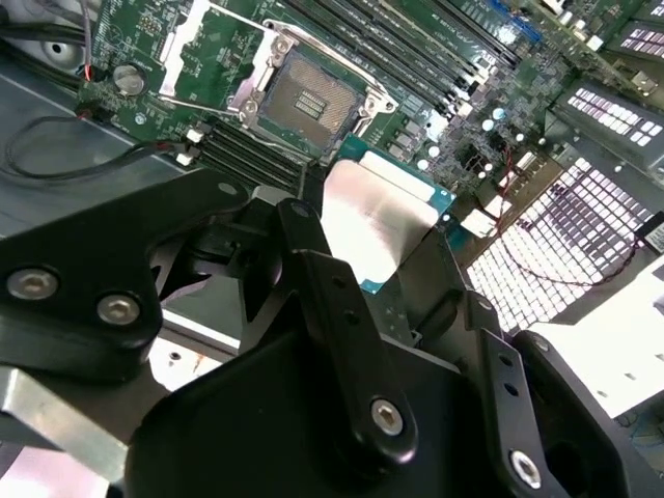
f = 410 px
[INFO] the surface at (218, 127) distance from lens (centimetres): 29.6
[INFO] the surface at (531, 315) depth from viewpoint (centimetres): 23.9
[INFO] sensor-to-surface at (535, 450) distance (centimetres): 7.3
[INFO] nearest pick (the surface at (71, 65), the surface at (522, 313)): surface at (522, 313)
